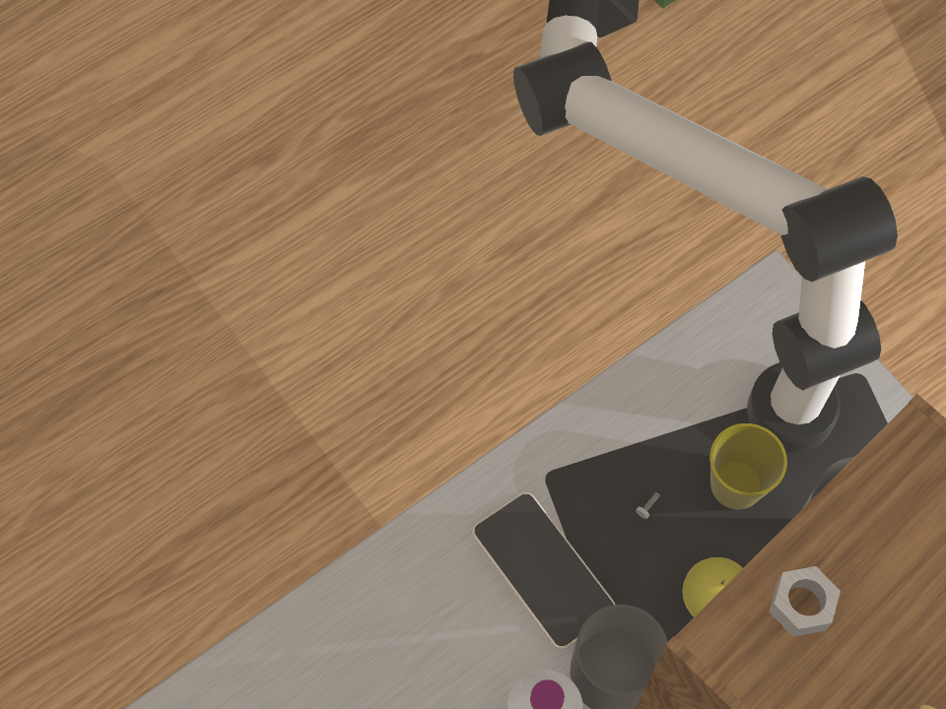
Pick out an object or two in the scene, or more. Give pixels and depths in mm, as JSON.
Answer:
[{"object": "mug", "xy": [616, 656], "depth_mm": 1617}, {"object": "cup", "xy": [746, 465], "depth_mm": 1698}]

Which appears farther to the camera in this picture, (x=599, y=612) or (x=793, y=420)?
(x=793, y=420)

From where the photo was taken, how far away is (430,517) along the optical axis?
5.503 ft

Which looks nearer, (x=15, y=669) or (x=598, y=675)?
(x=598, y=675)

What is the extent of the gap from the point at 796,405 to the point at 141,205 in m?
1.232

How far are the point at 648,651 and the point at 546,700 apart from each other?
20.0 cm

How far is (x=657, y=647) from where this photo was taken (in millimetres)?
1574

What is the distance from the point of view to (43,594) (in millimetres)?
2259

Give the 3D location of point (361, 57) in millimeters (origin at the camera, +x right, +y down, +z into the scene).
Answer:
(-179, -475, 2614)

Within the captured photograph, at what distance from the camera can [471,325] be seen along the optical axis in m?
2.427

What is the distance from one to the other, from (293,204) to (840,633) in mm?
1581

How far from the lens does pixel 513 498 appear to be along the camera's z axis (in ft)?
5.506

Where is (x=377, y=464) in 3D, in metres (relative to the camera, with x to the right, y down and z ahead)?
(-0.136, 0.157, 2.338)

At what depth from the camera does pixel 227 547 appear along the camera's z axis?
2288 millimetres

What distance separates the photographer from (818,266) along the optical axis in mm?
1405

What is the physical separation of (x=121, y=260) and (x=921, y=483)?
5.271 ft

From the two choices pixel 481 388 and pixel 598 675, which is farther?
pixel 481 388

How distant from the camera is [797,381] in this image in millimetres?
1558
